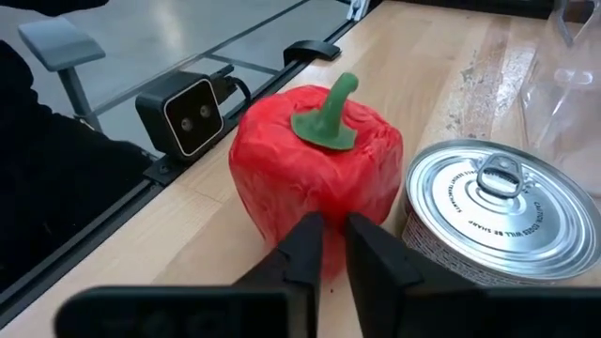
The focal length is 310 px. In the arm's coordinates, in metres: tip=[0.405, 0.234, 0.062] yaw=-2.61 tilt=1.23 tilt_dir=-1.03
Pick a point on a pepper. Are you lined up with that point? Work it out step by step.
Pepper: pixel (291, 169)
Spot straight below the gripper: (331, 222)
Gap right in the picture ≈ -0.014 m
Gap up in the picture ≈ 0.005 m
Picture right, in the arm's axes = (cos(yaw), sin(yaw)) = (cos(-2.61), sin(-2.61)) = (-0.862, -0.507)
Picture up, in the arm's axes = (-sin(yaw), cos(yaw)) = (0.507, -0.862)
Move = gap right × picture right + gap up × picture up = -0.014 × (-0.862, -0.507) + 0.005 × (0.507, -0.862) = (0.015, 0.003) m
Target = tip + move = (0.405, 0.234) + (0.015, 0.003) = (0.420, 0.237) m
Length of the move = √(0.015² + 0.003²) = 0.015 m
Lined up (within 0.02 m)? 0.015 < 0.02, so yes
